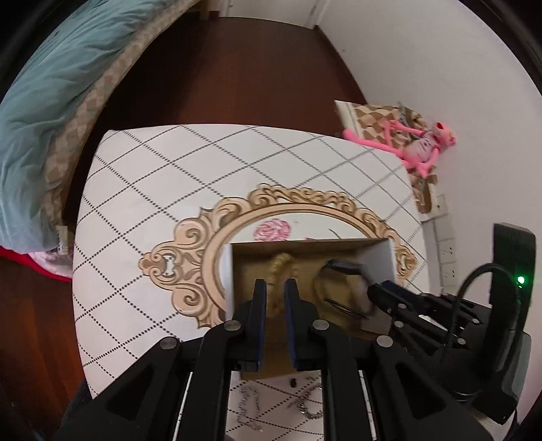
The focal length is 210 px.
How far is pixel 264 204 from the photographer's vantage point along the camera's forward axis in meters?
0.261

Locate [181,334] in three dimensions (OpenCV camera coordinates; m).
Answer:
(-0.103, 0.118, 0.200)

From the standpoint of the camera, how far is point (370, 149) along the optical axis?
13.29 inches

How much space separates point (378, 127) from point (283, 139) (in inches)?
24.57

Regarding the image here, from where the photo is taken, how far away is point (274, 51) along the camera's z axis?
1073 millimetres

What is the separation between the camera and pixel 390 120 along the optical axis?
0.657 metres

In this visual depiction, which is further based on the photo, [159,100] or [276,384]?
[159,100]

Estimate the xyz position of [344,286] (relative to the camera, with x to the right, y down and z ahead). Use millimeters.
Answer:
(94, 73, 254)

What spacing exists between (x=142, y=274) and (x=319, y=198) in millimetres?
249

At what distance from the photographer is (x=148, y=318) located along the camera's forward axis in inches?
7.65

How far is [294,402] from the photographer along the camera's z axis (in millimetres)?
204

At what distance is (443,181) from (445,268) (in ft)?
1.104

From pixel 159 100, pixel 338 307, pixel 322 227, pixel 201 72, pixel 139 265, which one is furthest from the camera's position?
pixel 201 72

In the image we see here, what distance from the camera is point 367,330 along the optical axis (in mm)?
231

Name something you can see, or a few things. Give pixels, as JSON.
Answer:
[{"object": "blurred wooden bead bracelet", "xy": [279, 267]}]

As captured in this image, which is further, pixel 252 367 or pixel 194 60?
pixel 194 60

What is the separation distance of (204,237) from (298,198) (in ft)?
0.429

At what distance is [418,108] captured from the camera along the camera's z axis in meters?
0.631
